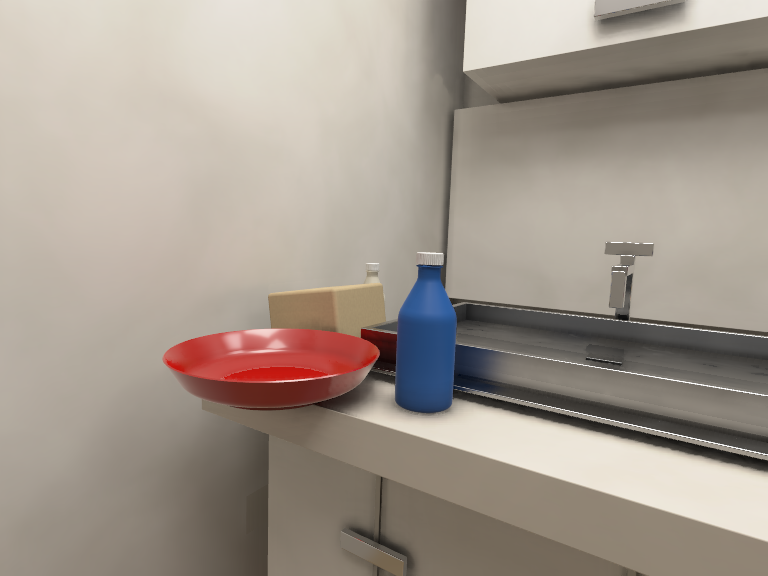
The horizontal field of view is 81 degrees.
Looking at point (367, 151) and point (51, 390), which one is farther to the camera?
point (367, 151)

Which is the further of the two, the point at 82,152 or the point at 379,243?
the point at 379,243

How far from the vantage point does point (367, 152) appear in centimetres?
133.0

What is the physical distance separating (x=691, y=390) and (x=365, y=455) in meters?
0.416

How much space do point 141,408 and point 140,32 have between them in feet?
2.143

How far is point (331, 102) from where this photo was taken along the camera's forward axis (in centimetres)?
117.6

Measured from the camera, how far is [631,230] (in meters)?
1.456

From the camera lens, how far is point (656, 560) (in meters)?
0.417

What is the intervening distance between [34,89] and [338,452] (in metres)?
0.672

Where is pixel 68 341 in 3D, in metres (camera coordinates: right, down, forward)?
(-0.497, 0.084, 0.706)

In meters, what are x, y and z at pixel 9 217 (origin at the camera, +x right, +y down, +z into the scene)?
(-0.526, -0.099, 0.630)

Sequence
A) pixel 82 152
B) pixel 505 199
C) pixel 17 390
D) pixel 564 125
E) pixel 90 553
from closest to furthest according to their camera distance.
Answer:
pixel 17 390, pixel 82 152, pixel 90 553, pixel 564 125, pixel 505 199

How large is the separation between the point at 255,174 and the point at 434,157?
88.3 centimetres

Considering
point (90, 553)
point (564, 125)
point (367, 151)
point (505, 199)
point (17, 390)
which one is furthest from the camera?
point (505, 199)

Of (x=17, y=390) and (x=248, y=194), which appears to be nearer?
(x=17, y=390)

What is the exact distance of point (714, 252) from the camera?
1.343 meters

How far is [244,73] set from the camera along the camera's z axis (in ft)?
3.082

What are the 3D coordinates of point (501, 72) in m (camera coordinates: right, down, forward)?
(0.369, -0.676, 1.407)

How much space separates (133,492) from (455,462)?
638 mm

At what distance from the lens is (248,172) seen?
0.971 m

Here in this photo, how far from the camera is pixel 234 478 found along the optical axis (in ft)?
3.325

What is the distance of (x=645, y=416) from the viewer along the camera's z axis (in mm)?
581

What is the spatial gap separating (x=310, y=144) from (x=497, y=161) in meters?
0.829
